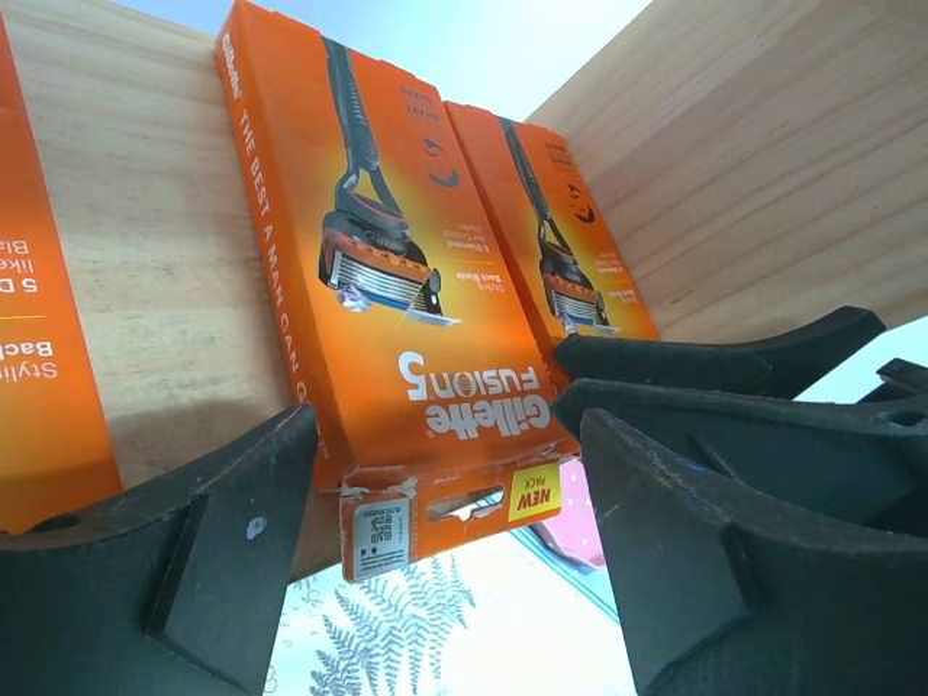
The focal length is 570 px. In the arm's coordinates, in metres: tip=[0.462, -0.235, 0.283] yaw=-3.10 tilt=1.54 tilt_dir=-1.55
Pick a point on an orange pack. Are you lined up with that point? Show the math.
Orange pack: pixel (411, 348)
Spot straight below the gripper: (400, 449)
Offset right in the picture ≈ 0.001 m
Offset up in the picture ≈ 0.036 m
Picture right, in the arm's axes = (cos(yaw), sin(yaw)) = (cos(-3.10), sin(-3.10)) = (-0.999, -0.042)
Picture up, in the arm's axes = (-sin(yaw), cos(yaw)) = (0.042, -0.999)
Move = offset right × picture right + offset up × picture up = 0.001 × (-0.999, -0.042) + 0.036 × (0.042, -0.999) = (0.001, -0.036) m
New position = tip + move = (0.462, -0.235) + (0.001, -0.036) = (0.463, -0.271) m
Length of the move = √(0.001² + (-0.036)²) = 0.036 m
Lined up (within 0.02 m)? 0.036 ≥ 0.02, so no
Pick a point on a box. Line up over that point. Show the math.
Box: pixel (574, 283)
Spot straight below the gripper: (400, 449)
Offset right in the picture ≈ 0.090 m
Offset up in the picture ≈ 0.118 m
Picture right, in the arm's axes = (cos(yaw), sin(yaw)) = (cos(-3.10), sin(-3.10)) = (-0.999, -0.042)
Picture up, in the arm's axes = (-sin(yaw), cos(yaw)) = (0.042, -0.999)
Move = offset right × picture right + offset up × picture up = 0.090 × (-0.999, -0.042) + 0.118 × (0.042, -0.999) = (-0.085, -0.122) m
New position = tip + move = (0.462, -0.235) + (-0.085, -0.122) = (0.377, -0.357) m
Length of the move = √((-0.085)² + (-0.122)²) = 0.149 m
Already lined up (within 0.02 m)? 0.149 ≥ 0.02, so no
